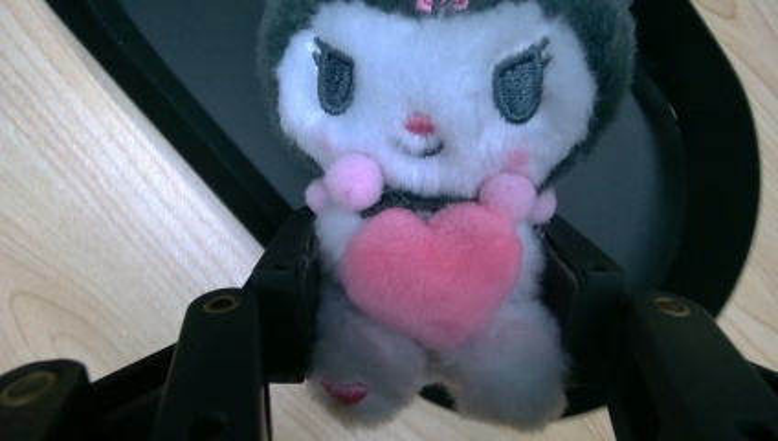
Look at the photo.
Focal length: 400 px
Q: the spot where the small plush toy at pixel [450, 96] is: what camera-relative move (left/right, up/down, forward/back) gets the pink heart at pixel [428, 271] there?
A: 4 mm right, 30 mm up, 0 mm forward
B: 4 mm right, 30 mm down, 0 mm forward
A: A
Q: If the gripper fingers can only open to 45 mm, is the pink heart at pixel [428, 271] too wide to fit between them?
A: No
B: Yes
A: A
